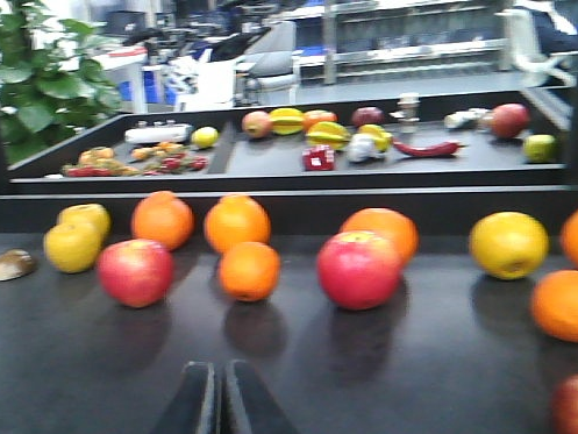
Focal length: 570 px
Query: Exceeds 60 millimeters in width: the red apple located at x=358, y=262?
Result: yes
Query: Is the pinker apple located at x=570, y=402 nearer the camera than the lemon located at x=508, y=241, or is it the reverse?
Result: pinker apple
